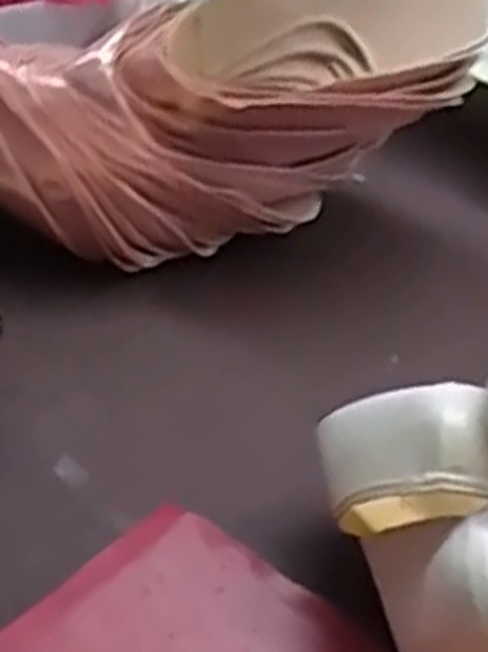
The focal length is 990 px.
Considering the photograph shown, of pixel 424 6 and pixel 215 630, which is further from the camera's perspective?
pixel 424 6

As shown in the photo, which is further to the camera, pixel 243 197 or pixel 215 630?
pixel 243 197

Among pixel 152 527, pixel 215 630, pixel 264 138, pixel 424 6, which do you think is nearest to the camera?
pixel 215 630

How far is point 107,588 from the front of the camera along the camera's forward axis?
0.42 m

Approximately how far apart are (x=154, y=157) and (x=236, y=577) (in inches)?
10.05

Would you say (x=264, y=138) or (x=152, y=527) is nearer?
(x=152, y=527)

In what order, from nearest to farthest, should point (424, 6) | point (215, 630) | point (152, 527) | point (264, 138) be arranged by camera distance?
point (215, 630), point (152, 527), point (264, 138), point (424, 6)

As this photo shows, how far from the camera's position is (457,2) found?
635 millimetres

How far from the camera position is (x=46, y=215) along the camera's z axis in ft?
1.96

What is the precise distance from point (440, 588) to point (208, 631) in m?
0.10

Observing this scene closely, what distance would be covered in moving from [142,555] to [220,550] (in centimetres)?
3.5

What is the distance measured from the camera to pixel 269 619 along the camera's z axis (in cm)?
41.5

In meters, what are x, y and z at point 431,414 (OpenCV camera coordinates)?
(0.072, 0.034, 0.385)

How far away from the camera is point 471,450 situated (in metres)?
0.38

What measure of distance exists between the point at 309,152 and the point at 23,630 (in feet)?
1.09

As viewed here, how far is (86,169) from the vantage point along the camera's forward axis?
0.57 m

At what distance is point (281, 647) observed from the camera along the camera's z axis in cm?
40.6

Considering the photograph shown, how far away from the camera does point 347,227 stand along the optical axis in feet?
2.28

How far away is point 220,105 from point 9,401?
8.12 inches

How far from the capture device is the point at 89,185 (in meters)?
0.58

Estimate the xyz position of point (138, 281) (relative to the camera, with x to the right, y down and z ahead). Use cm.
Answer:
(-6.8, -2.8, 64.3)

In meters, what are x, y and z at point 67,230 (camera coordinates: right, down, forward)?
(-0.109, -0.058, 0.613)
